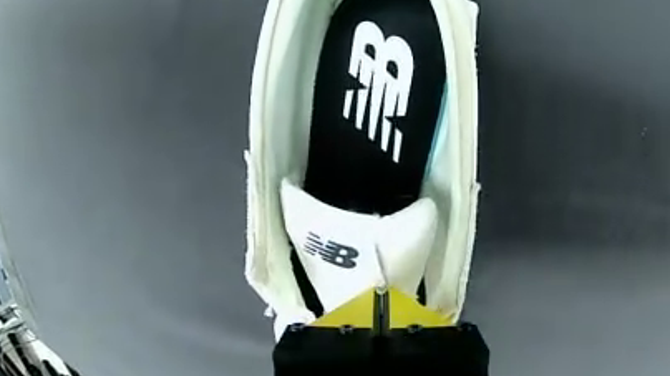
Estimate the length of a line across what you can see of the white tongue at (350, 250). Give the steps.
Actual size ≈ 4.3 cm
Opposite edges: (292, 243), (426, 260)
Size in pixels = √((426 − 292)² + (260 − 243)²) = 135 px
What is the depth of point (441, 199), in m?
0.113
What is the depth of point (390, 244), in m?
0.100
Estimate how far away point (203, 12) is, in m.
0.192
